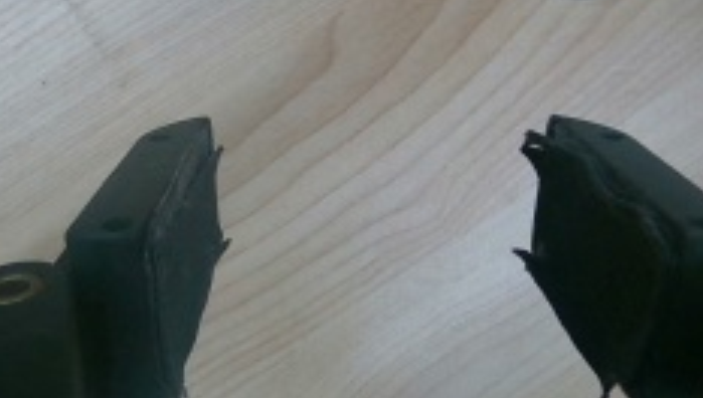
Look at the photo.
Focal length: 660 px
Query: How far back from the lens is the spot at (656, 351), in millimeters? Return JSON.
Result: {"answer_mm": 83}
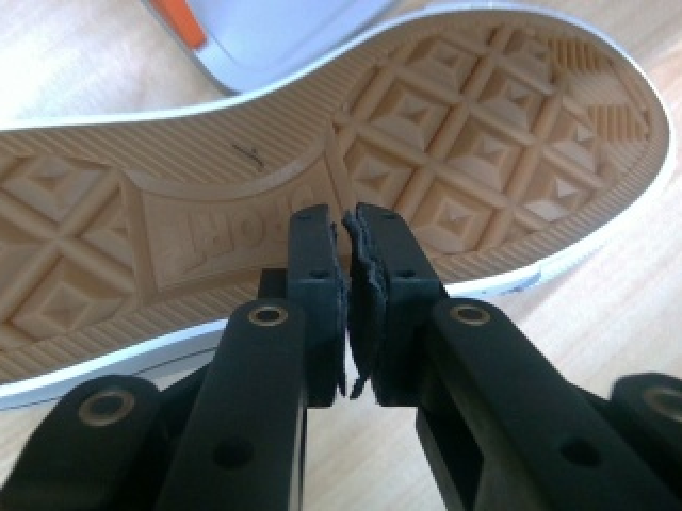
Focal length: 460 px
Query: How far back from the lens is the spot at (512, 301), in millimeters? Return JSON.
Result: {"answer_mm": 200}
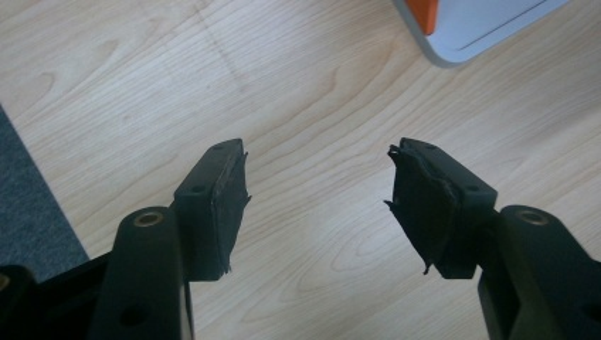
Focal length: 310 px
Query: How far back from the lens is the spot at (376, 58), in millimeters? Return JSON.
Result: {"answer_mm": 238}
